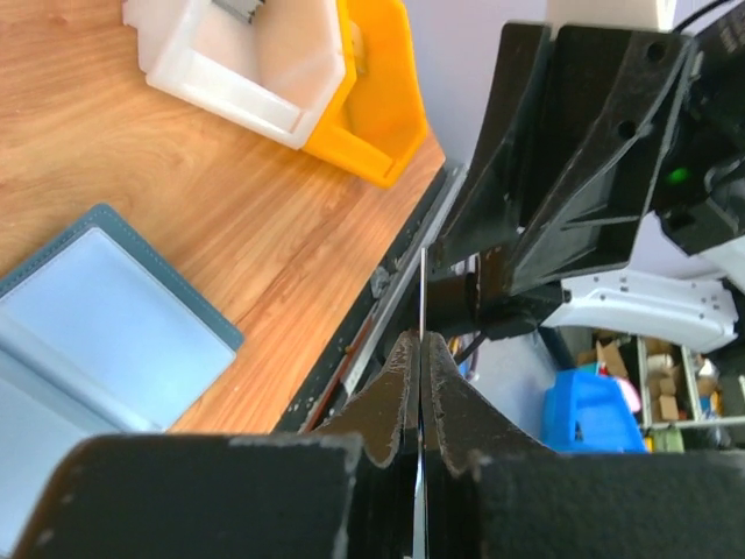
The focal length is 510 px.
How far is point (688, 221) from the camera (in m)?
0.326
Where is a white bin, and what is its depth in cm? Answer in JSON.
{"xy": [229, 52], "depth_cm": 37.9}
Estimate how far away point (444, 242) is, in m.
0.210
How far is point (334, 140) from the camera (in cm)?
40.0
